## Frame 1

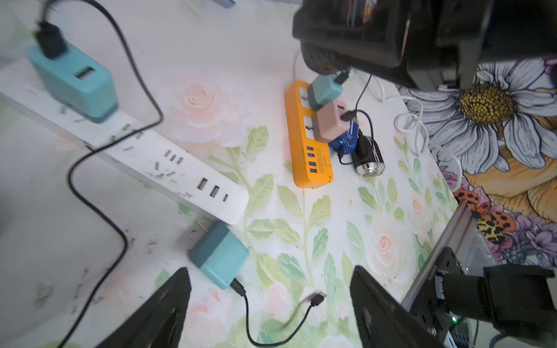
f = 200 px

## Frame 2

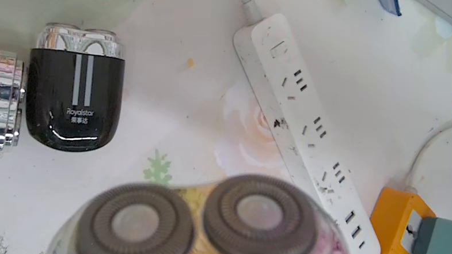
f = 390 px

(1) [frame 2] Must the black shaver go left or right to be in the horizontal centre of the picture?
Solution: right
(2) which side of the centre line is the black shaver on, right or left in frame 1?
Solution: right
